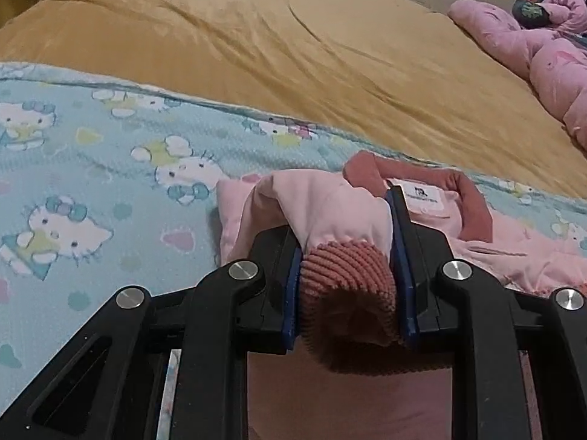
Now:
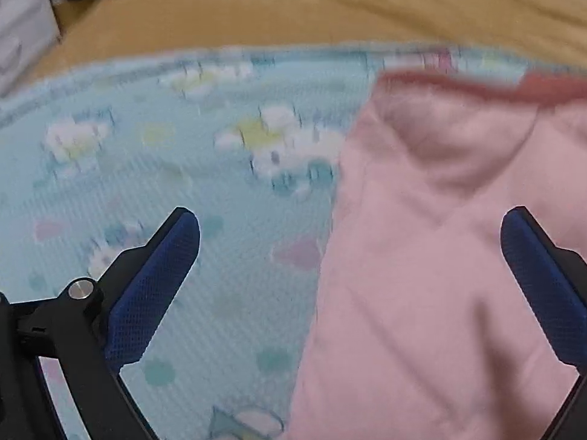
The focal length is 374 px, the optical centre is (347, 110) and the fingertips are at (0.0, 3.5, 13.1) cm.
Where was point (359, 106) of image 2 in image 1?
[235, 151]
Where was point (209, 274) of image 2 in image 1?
[119, 241]
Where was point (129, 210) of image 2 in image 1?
[64, 187]
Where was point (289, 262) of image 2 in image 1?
[173, 243]
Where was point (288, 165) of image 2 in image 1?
[179, 180]
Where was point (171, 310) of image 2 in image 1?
[91, 260]
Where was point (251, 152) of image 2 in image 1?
[155, 166]
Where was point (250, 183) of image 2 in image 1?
[152, 187]
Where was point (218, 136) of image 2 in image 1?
[133, 149]
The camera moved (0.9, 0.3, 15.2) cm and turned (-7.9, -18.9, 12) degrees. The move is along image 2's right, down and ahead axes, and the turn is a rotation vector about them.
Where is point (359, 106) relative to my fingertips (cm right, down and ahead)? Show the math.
Match in image 1: (235, 151)
Lens distortion: small
Corrected for the turn = (235, 151) rotated by (7.9, 18.9, -12) degrees = (366, 107)
Shift in x = 366 - 359 = 7 px, too small to triangulate
Estimated depth ≈ 36.7 cm
Right of the camera = (x - centre x) · depth / focal length = (359 - 347) · 36.7 / 374 = 1.2 cm
Down from the camera = (y - centre y) · depth / focal length = (106 - 110) · 36.7 / 374 = -0.4 cm
Offset = (right, down, depth) - fingertips = (1.2, -0.4, 36.7) - (0.0, 3.5, 13.1) = (1.2, -3.9, 23.6) cm
Between the fingers? no
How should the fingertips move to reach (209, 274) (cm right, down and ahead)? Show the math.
Match in image 1: (119, 241)
Lens distortion: too large to triangulate
Estimated depth ≈ 23.7 cm
Right of the camera ≈ -10.0 cm
Down from the camera ≈ 11.8 cm
Offset = (right, down, depth) - fingertips = (-10.0, 11.8, 23.7) - (0.0, 3.5, 13.1) = (-10.0, 8.3, 10.6) cm
Between the fingers? no
